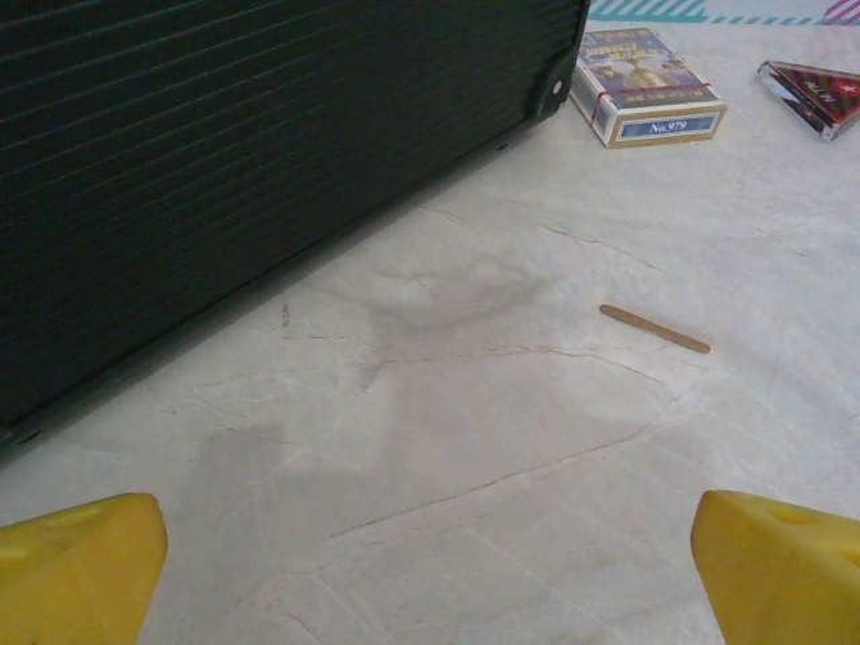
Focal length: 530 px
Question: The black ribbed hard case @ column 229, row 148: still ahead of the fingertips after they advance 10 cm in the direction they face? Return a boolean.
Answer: False

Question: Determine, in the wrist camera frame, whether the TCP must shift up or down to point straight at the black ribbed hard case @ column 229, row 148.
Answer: Up.

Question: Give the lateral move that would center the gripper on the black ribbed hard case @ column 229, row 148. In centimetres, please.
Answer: Left: 5.1 cm.

